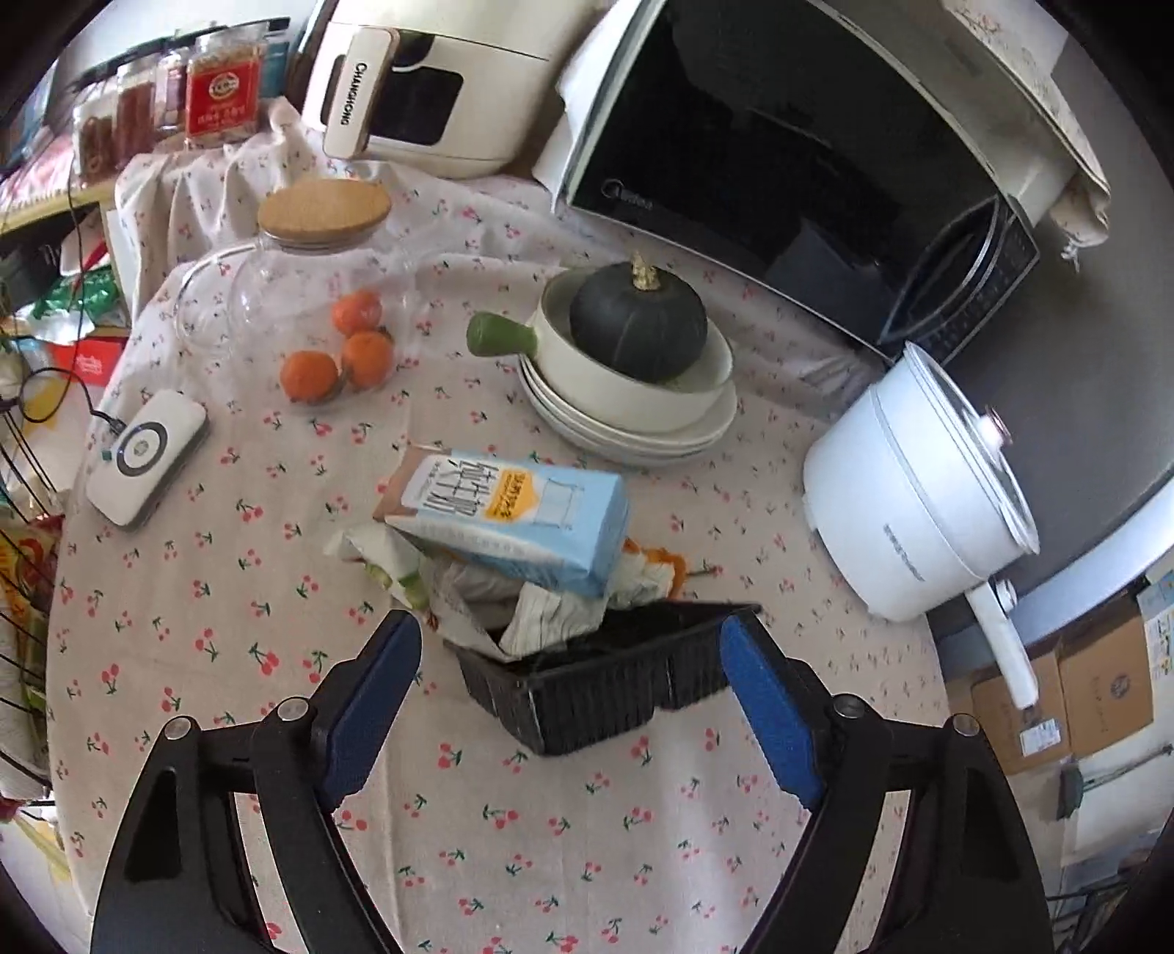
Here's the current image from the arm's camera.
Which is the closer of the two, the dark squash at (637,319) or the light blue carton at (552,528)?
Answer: light blue carton
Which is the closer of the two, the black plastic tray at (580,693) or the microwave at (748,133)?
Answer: black plastic tray
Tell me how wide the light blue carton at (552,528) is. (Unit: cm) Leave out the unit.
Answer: 4.9
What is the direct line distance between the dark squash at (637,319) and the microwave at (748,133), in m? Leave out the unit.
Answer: 0.170
